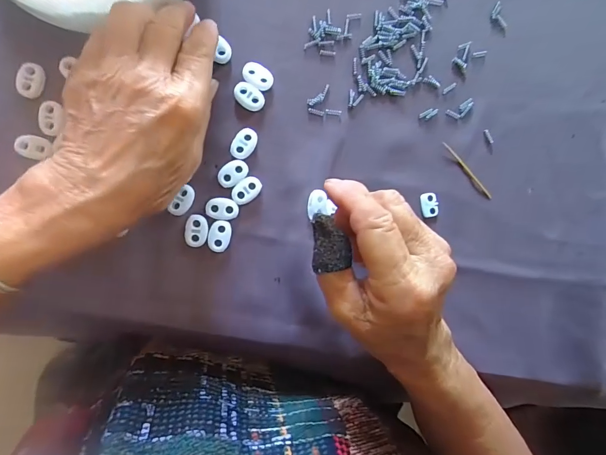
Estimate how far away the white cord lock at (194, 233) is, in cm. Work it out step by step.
Edge pixels: (196, 214), (196, 247)
Actual size ≈ 2.3 cm
Size in pixels = 247 − 214 = 33 px
Focal length ≈ 360 px
Distance from the camera = focal length × actual size ÷ size in pixels = 360 × 2.3 ÷ 33 = 25.1 cm
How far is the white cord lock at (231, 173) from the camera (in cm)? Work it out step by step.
Edge pixels: (219, 183), (245, 162)
Actual size ≈ 2.4 cm
Size in pixels = √((245 − 219)² + (183 − 162)²) = 33 px
Distance from the camera = focal length × actual size ÷ size in pixels = 360 × 2.4 ÷ 33 = 26.2 cm
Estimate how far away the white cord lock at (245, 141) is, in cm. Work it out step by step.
Edge pixels: (252, 129), (235, 158)
Actual size ≈ 2.4 cm
Size in pixels = √((252 − 235)² + (158 − 129)²) = 34 px
Distance from the camera = focal length × actual size ÷ size in pixels = 360 × 2.4 ÷ 34 = 25.4 cm
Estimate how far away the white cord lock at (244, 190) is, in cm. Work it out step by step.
Edge pixels: (233, 201), (259, 180)
Actual size ≈ 2.4 cm
Size in pixels = √((259 − 233)² + (201 − 180)²) = 33 px
Distance from the camera = focal length × actual size ÷ size in pixels = 360 × 2.4 ÷ 33 = 26.2 cm
